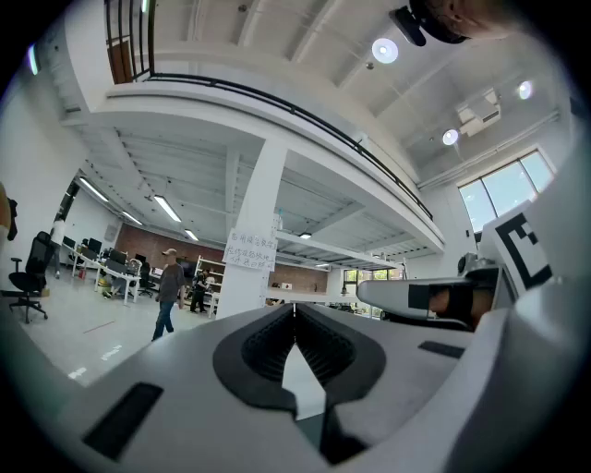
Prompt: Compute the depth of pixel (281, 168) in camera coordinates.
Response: 1.08 metres

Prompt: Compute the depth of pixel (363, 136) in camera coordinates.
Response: 3.13 metres

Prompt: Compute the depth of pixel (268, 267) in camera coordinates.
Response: 0.82 metres

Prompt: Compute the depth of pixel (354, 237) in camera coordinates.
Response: 3.77 metres

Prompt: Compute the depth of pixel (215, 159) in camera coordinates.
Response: 1.63 metres

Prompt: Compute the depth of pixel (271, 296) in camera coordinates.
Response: 0.89 metres

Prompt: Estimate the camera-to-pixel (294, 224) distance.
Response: 3.33 metres

